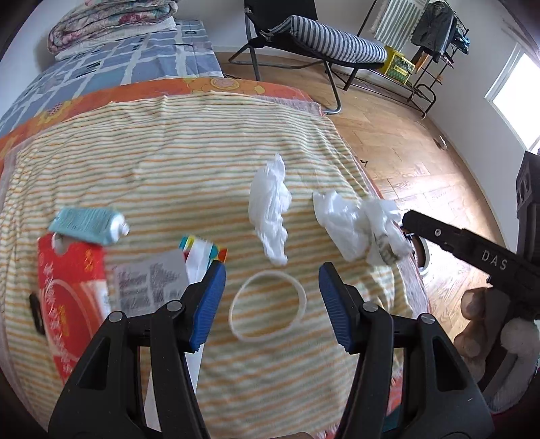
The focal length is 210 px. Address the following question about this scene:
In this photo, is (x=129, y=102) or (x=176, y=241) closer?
(x=176, y=241)

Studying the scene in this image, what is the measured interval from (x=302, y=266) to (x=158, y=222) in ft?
0.479

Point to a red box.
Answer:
(67,303)

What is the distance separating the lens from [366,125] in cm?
110.2

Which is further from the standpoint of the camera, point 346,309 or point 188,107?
point 188,107

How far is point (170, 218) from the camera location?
181mm

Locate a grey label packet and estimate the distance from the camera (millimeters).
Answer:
(148, 283), 137 millimeters

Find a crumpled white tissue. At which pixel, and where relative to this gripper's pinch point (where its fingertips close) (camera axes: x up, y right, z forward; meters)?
[270, 209], offset (0.038, 0.000, 0.041)

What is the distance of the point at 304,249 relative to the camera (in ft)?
0.688

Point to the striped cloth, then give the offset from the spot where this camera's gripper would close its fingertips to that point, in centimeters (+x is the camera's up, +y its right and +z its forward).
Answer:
(168, 161), offset (9.3, -11.6, 8.0)

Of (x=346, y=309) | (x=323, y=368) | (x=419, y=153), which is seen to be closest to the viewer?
(x=346, y=309)

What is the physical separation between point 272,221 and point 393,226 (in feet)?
0.419

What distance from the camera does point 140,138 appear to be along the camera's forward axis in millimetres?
215

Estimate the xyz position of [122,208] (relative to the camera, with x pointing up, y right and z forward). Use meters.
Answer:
(0.005, -0.146, 0.168)

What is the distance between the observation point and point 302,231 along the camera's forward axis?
220 millimetres

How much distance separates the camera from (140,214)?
172 mm

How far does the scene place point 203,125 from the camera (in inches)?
10.04

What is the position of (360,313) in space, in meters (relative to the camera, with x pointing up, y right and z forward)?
(-0.041, 0.036, 0.072)

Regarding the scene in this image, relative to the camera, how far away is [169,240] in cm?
17.1

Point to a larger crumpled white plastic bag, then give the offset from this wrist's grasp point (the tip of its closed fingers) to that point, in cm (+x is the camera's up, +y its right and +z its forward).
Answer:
[357, 229], offset (1.9, 8.7, 6.6)

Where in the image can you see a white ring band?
(267, 311)

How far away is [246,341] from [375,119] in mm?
1501

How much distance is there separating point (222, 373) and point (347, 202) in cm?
21.8
